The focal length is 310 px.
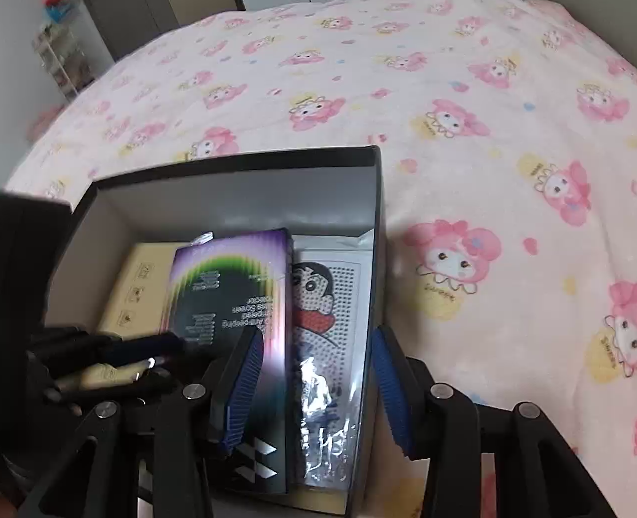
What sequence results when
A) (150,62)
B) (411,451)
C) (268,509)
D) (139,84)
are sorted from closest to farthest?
(411,451), (268,509), (139,84), (150,62)

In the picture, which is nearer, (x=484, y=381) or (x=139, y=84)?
(x=484, y=381)

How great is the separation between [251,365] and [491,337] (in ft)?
0.590

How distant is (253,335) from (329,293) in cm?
11.0

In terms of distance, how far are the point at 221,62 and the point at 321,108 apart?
0.386 m

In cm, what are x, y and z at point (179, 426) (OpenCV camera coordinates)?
(-3.4, 4.1, 6.2)

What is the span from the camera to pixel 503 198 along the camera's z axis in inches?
9.98

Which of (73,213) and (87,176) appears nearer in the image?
(73,213)

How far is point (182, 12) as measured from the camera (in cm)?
135.5

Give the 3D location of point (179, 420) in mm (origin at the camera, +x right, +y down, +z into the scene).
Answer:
(-35, 41, 64)

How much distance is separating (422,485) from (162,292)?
270mm

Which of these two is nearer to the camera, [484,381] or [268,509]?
[268,509]

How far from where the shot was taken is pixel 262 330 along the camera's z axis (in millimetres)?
191

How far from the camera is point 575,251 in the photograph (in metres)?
0.203

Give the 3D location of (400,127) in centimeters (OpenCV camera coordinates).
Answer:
(9.9, -15.7, 33.6)

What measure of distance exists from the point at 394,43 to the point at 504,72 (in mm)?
241

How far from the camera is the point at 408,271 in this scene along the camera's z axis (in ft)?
0.800

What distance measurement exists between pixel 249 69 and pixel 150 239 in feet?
1.349

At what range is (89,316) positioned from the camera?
25.9 centimetres

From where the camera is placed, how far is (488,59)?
36.7cm

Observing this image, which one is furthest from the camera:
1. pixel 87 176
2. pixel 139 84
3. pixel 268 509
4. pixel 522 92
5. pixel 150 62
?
pixel 150 62

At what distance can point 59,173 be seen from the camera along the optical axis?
1.496 feet

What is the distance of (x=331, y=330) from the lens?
20.1 cm
